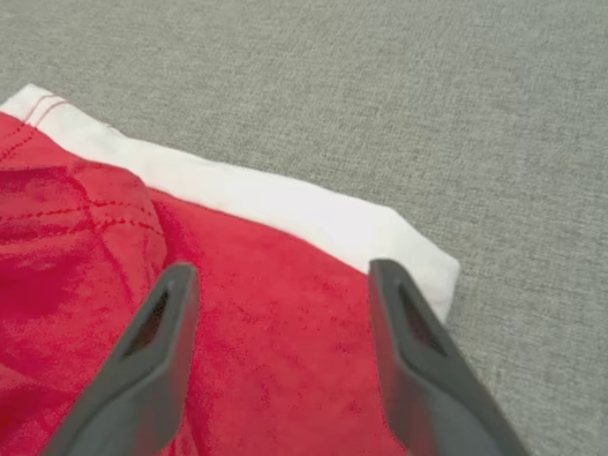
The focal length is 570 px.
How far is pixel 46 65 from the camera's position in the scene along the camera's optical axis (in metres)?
0.267

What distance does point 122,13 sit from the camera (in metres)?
0.292

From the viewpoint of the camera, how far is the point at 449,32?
0.849 feet

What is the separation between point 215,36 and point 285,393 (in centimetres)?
18.9

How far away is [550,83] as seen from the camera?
0.231 metres

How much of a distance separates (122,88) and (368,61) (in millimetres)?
109

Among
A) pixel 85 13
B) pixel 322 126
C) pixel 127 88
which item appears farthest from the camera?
pixel 85 13

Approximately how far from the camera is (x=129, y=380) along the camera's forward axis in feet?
0.262

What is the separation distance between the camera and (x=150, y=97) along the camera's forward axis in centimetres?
24.4

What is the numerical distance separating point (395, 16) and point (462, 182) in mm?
109

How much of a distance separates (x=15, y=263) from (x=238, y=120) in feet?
0.378

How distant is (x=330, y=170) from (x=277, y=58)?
75 mm

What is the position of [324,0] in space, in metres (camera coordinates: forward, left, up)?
(0.284, -0.010, 0.113)

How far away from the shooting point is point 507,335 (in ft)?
0.550

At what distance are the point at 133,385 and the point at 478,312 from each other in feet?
0.393

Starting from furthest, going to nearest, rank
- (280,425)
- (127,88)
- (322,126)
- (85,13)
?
(85,13)
(127,88)
(322,126)
(280,425)

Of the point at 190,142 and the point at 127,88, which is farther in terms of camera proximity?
the point at 127,88

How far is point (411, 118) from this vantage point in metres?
0.224

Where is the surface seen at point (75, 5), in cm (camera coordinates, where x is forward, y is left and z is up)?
(30.3, 12.5, 12.2)

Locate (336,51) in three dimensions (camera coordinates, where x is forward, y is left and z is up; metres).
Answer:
(0.255, -0.014, 0.078)

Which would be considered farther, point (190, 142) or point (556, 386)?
point (190, 142)

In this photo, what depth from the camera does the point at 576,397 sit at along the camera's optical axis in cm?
15.6

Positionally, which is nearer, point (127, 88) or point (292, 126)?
point (292, 126)
